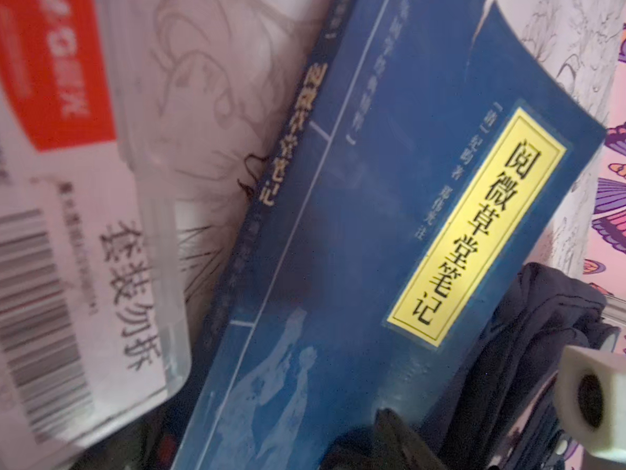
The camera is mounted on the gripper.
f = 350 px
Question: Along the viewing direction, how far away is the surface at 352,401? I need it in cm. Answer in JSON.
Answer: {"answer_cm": 14.7}

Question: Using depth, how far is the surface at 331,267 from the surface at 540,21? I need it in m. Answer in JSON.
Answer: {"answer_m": 0.197}

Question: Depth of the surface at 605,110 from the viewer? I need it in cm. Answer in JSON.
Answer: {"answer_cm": 41.5}

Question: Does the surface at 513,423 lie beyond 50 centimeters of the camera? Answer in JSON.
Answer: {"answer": false}

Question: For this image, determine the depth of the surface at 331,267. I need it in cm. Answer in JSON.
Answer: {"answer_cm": 10.8}

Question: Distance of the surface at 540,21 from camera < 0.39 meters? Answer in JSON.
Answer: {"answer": true}

